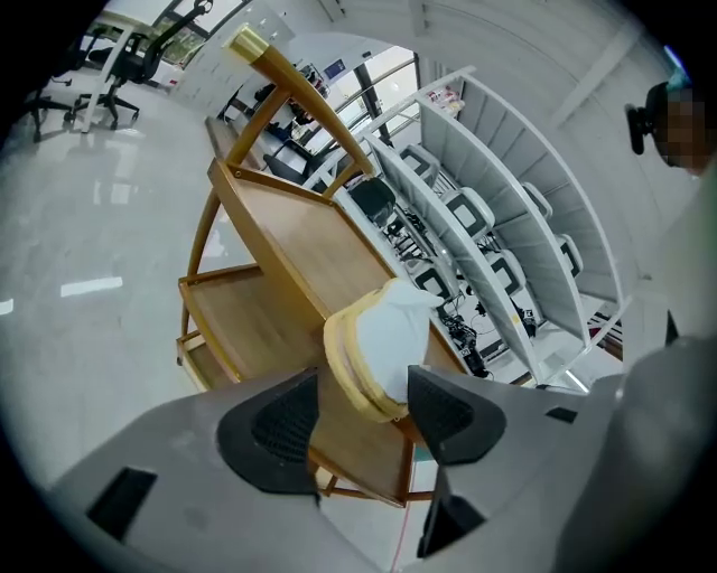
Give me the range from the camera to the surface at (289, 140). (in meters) About 1.062 m
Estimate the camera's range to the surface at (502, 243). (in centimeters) About 114.0 cm
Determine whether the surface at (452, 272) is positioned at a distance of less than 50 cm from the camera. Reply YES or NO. NO
